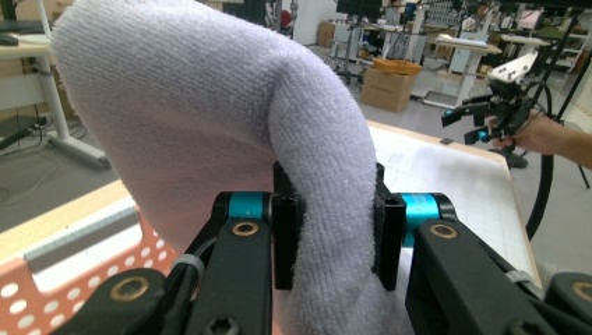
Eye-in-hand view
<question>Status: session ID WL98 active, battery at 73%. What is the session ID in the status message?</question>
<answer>WL98</answer>
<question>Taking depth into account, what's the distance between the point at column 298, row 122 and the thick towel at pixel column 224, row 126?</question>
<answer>0.9 inches</answer>
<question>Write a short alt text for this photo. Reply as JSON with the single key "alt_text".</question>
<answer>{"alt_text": "Black gripper fingers pinching a pale cloth above a table in a workshop-like room"}</answer>
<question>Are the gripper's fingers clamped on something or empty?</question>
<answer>Clamped on a cloth</answer>
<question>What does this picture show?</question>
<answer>A black gripper with teal bands holds up a pale lilac cloth over a table with a perforated orange basket, while a person's hand and another gripper appear at the right.</answer>
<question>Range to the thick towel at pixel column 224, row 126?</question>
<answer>3.5 inches</answer>
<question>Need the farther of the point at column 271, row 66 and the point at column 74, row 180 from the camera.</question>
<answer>the point at column 74, row 180</answer>
